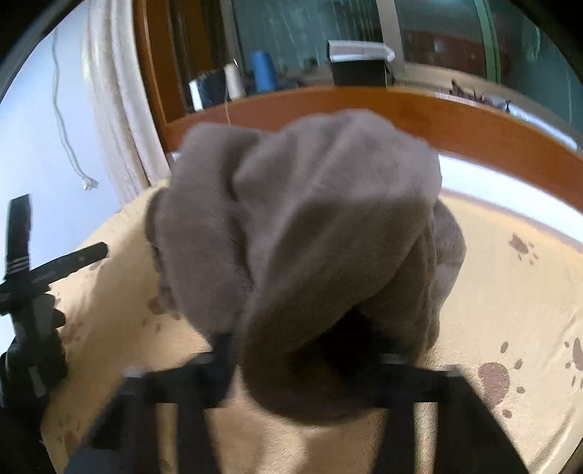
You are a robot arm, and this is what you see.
closer to viewer the point at <483, 225> vs the point at <284, 317> = point at <284, 317>
distance from camera to the garment seen at <299, 218> (m) = 0.068
which nearer the point at <108, 189> or the point at <229, 278> = point at <229, 278>
closer: the point at <374, 312> or the point at <304, 433> = point at <374, 312>
the point at <253, 341> depth value (m) = 0.070
est. distance the point at <284, 317> to the garment seen at <299, 218> (m) = 0.031
